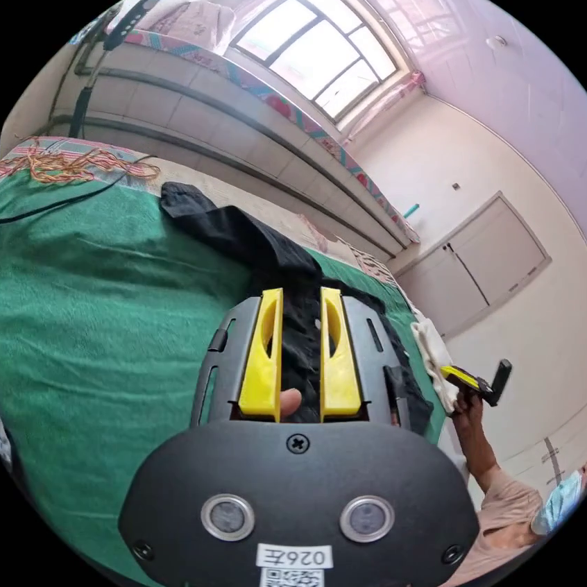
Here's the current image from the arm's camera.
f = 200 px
<question>depth check: the spot at pixel (363,234) beyond the spot at pixel (436,297)?
[A] No [B] Yes</question>
<answer>[A]</answer>
<question>Could you estimate how far the spot at pixel (422,190) is from the camera?
[A] 1.08 m [B] 0.56 m [C] 2.08 m [D] 0.29 m</question>
<answer>[C]</answer>
<question>Looking at this photo, is the spot at pixel (288,363) or the spot at pixel (296,229) farther from where the picture was taken?
[A] the spot at pixel (296,229) [B] the spot at pixel (288,363)</question>
<answer>[A]</answer>
<question>Is the spot at pixel (184,137) at less than 2 m from the camera?
[A] Yes [B] No</question>
<answer>[A]</answer>
<question>How far from the camera would you say the spot at pixel (436,298) is?
[A] 0.98 m [B] 4.19 m [C] 2.03 m [D] 0.47 m</question>
<answer>[C]</answer>
